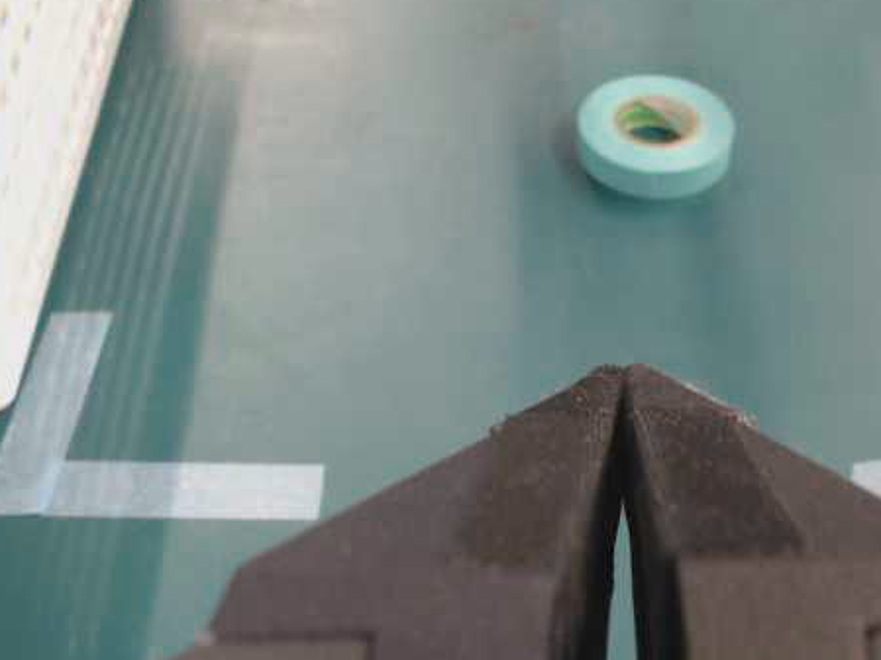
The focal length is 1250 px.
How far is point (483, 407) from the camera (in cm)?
34.1
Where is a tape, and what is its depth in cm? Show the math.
Position in the image: (652, 132)
Opposite edges: (579, 138), (732, 138)
Span in the image = 732 − 579 = 153 px
Actual span ≈ 5.0 cm
Distance = focal length × actual span ÷ span in the image = 1250 × 5.0 ÷ 153 = 40.8 cm
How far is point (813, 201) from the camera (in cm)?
40.6
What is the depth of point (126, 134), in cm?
40.9
